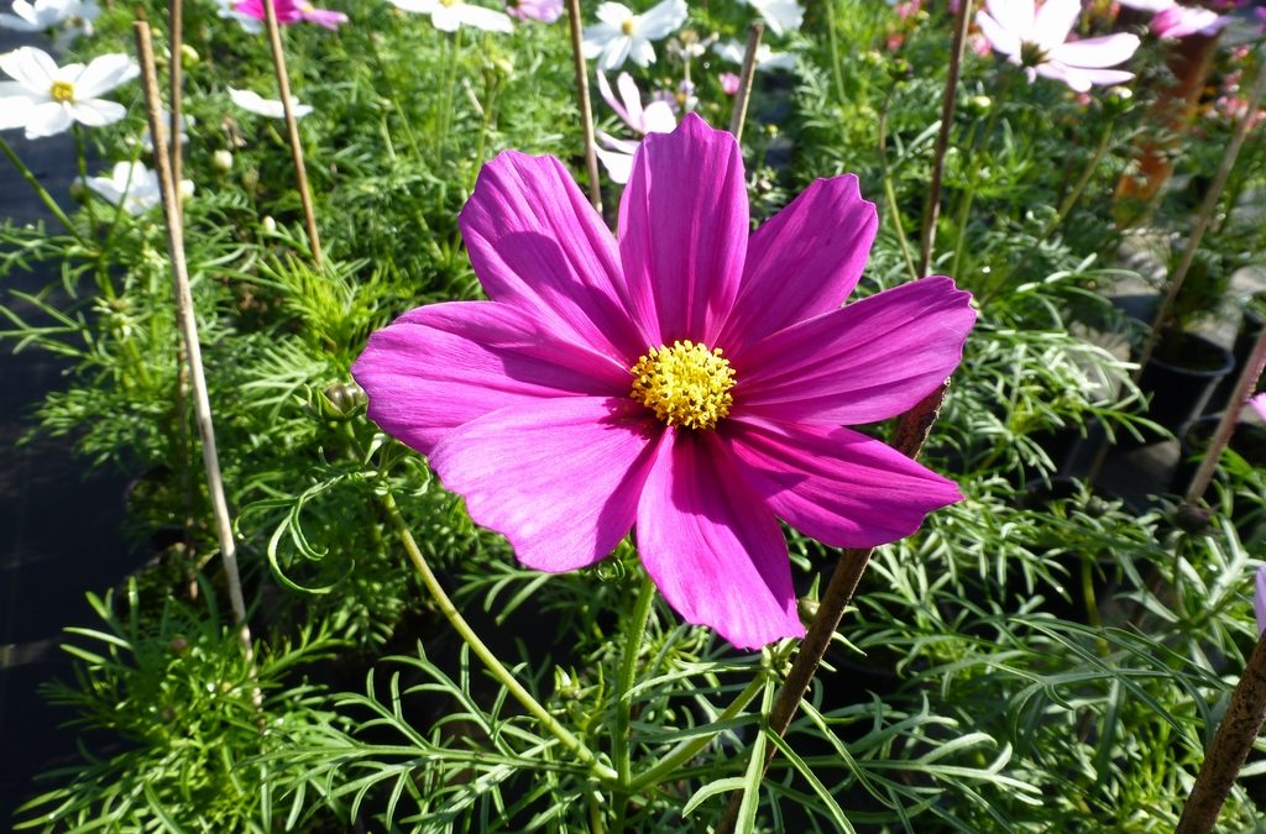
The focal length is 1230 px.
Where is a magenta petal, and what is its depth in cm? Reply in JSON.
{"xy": [471, 367], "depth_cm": 17.3}
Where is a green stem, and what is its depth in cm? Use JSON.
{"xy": [488, 655], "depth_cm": 19.9}
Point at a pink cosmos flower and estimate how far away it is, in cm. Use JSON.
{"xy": [671, 377], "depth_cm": 18.7}
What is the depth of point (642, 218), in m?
0.184
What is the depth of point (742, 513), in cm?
17.2
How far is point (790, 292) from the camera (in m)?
0.183
